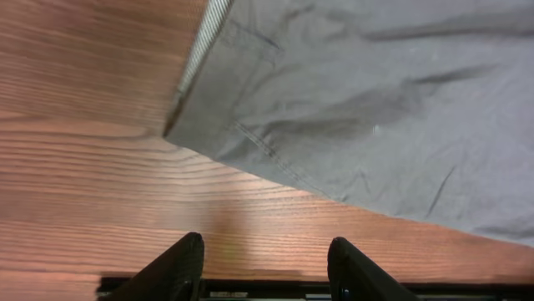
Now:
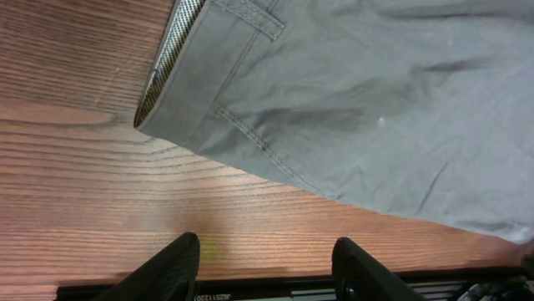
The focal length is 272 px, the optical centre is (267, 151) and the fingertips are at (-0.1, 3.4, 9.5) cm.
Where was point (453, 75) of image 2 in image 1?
[444, 85]
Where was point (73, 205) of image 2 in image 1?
[115, 204]
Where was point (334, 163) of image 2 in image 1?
[335, 167]
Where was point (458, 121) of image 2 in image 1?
[456, 127]
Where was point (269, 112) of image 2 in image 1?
[274, 123]
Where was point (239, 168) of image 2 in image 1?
[251, 173]
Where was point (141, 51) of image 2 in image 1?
[170, 78]
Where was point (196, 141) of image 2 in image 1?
[212, 149]
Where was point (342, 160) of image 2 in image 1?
[343, 165]
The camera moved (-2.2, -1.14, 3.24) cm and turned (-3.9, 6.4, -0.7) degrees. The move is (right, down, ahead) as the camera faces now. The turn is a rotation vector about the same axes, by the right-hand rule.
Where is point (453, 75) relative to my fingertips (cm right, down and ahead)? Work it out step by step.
In image 1: (444, 85)
Lens distortion: small
Corrected for the turn = (444, 85) rotated by (3.9, -6.4, 0.7) degrees = (407, 72)
Disparity in x = 407 - 453 = -46 px
Pixels from centre = 407 - 267 = 140 px
Depth = (focal length * move right - pixels from centre * move ahead) / disparity = (272 * (-2.2) - 140 * 3.24) / (-46) = (-598.4 - 453.6) / (-46) = -1052 / (-46) = 22.9 cm
Right of the camera ~ 15.9 cm
Down from the camera ~ -6.4 cm
From the fingertips = (right, down, depth) - fingertips = (15.9, -6.4, 22.9) - (-0.1, 3.4, 9.5) = (16.0, -9.8, 13.4) cm
Is that point where the fingertips would close? no
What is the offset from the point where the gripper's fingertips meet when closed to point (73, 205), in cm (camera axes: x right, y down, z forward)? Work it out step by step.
In image 1: (115, 204)
Lens distortion: small
Corrected for the turn = (115, 204) rotated by (3.9, -6.4, 0.7) degrees = (74, 186)
Disparity in y = 186 - 205 = -19 px
Pixels from centre = 186 - 151 = 35 px
Depth = (focal length * move down - pixels from centre * move ahead) / disparity = (272 * (-1.14) - 35 * 3.24) / (-19) = (-310.08 - 113.4) / (-19) = -423.48 / (-19) = 22.3 cm
Right of the camera ~ -16.1 cm
Down from the camera ~ 4.5 cm
From the fingertips = (right, down, depth) - fingertips = (-16.1, 4.5, 22.3) - (-0.1, 3.4, 9.5) = (-16.0, 1.1, 12.8) cm
Is that point where the fingertips would close? no
